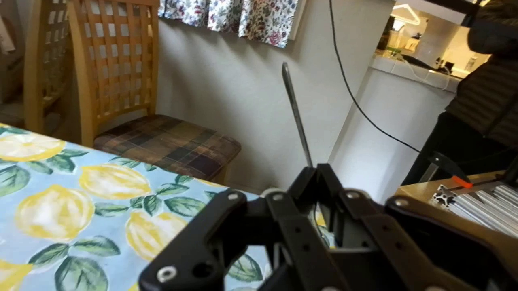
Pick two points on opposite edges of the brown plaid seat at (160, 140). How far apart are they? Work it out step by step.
Real span ≈ 45.0 cm
Edge pixels: (114, 127), (230, 162)
Span in pixels = √((230 - 114)² + (162 - 127)²) = 121 px
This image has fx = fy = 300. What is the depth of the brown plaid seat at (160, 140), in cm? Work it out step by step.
Distance = focal length × real span / span in pixels = 300 × 45.0 / 121 = 111.6 cm
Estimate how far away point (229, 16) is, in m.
1.111
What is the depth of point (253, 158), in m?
1.501
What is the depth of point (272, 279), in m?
0.086
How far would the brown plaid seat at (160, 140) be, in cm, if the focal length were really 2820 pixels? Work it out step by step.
Distance = focal length × real span / span in pixels = 2820 × 45.0 / 121 = 1048.8 cm
